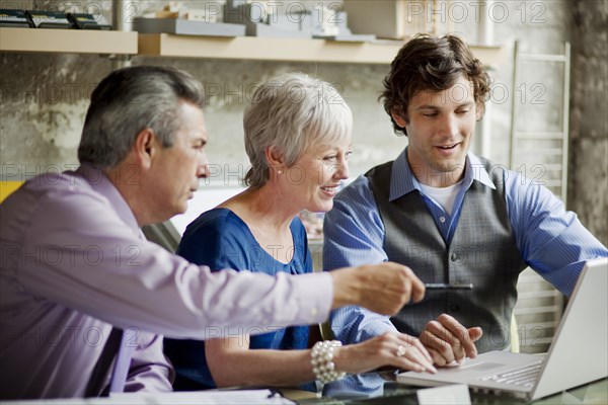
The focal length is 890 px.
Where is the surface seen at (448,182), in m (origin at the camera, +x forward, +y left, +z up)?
(2.54, -0.41, 0.06)

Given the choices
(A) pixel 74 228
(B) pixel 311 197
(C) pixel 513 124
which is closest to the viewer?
(A) pixel 74 228

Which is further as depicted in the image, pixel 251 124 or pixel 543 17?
pixel 543 17

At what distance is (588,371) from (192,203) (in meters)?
1.90

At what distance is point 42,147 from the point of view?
3.49 meters

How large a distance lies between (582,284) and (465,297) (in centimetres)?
85

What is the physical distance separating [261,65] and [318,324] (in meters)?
1.86

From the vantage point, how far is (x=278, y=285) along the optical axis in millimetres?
1420

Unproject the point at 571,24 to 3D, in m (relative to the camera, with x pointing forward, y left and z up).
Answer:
(4.54, -1.36, 0.91)

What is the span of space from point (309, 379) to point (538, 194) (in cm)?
104

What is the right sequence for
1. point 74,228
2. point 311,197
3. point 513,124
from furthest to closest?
point 513,124
point 311,197
point 74,228

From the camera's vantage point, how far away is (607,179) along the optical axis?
434 cm

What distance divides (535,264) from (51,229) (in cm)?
150

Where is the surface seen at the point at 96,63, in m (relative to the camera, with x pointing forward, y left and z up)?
(3.55, 0.83, 0.55)

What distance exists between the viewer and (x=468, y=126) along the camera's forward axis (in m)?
2.50

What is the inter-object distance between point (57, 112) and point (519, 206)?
6.22ft

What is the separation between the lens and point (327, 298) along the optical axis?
56.6 inches

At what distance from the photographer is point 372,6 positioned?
377 cm

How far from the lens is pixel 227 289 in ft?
4.57

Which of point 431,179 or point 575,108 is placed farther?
point 575,108

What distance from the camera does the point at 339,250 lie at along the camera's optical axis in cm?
239

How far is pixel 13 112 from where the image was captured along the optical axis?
3.43 m

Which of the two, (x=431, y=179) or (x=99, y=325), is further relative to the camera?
(x=431, y=179)
